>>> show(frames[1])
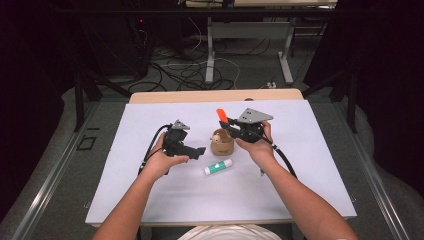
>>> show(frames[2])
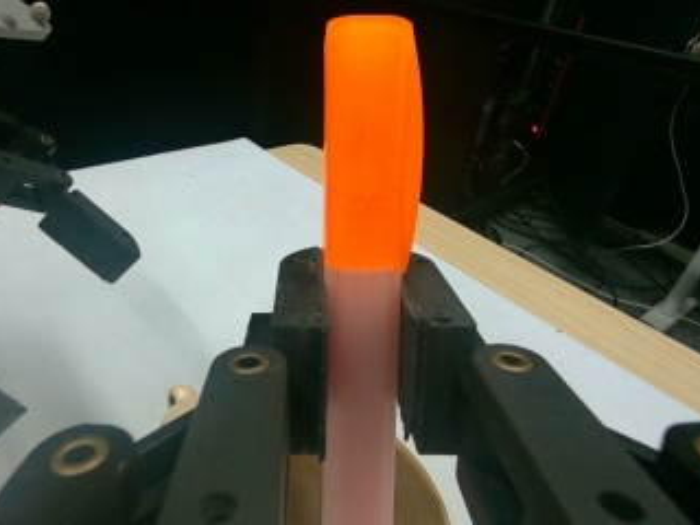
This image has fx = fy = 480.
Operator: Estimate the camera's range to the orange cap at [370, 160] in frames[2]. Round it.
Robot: approx. 3 inches
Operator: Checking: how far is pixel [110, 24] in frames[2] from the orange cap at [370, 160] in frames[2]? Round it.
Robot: approx. 44 inches
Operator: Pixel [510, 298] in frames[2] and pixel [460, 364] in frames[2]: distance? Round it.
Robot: approx. 13 inches
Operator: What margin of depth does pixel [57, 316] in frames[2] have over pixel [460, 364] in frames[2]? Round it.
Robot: approx. 8 inches
